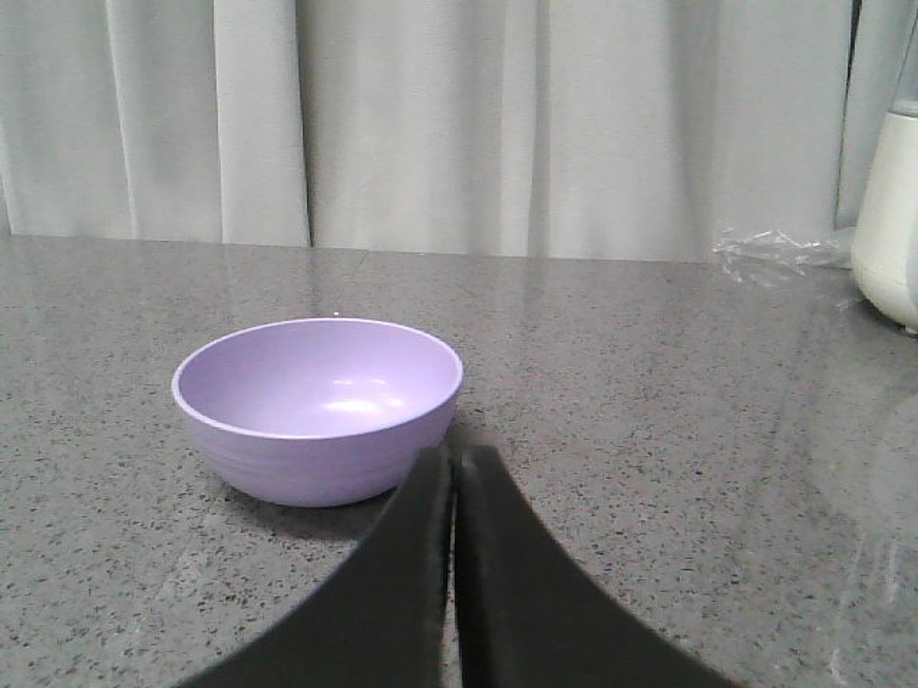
left or right for the bowl at pixel (x=313, y=412)

Left.

Find the depth of the bowl at pixel (x=313, y=412).

38.0 cm.

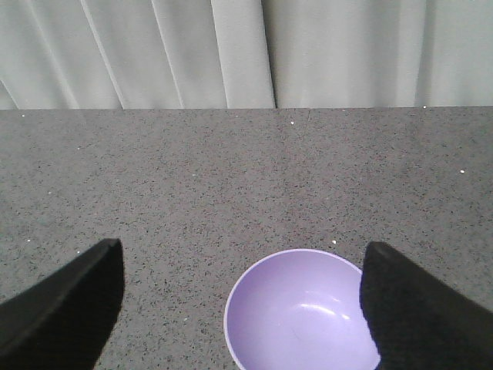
left or right for the bowl at pixel (x=293, y=315)

Right.

Find the depth of the bowl at pixel (x=293, y=315).

36.0 cm.

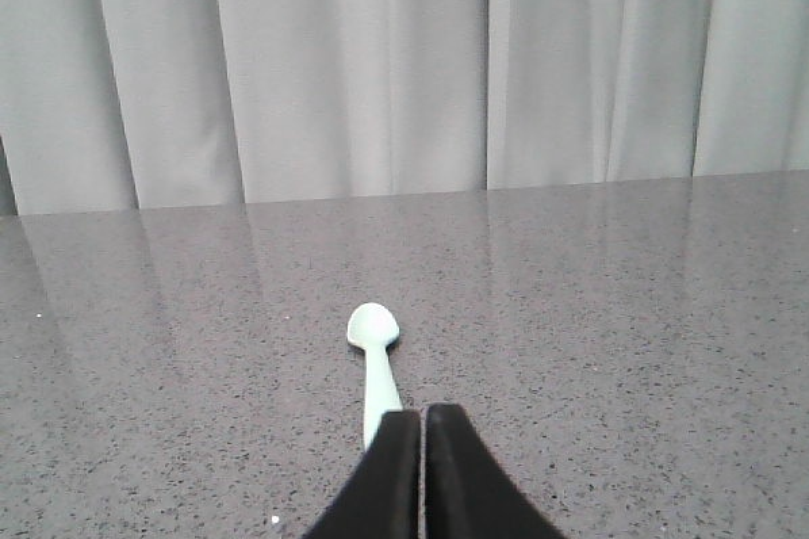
left or right for the spoon at pixel (x=374, y=331)

Left.

Find the depth of the spoon at pixel (x=374, y=331).

40.9 cm.

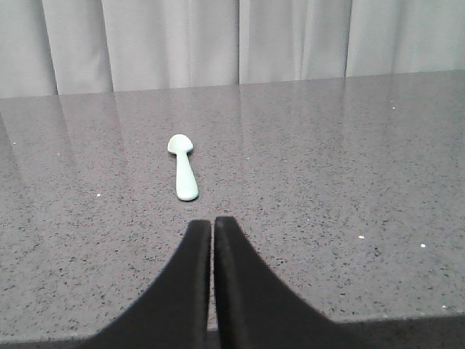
left or right for the spoon at pixel (x=180, y=146)

Left.

Find the depth of the spoon at pixel (x=180, y=146).

48.3 cm.

